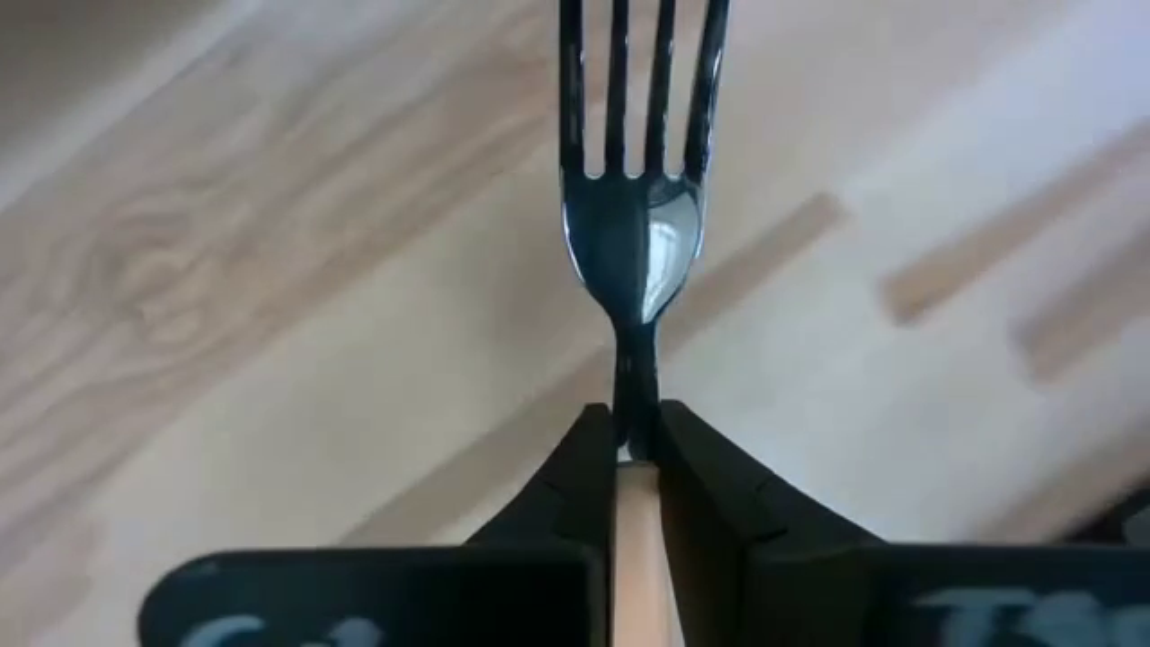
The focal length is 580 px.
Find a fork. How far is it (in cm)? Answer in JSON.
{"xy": [633, 214], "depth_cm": 9.7}
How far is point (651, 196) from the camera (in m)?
0.10
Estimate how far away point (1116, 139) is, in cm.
13.1
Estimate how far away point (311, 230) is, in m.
0.11
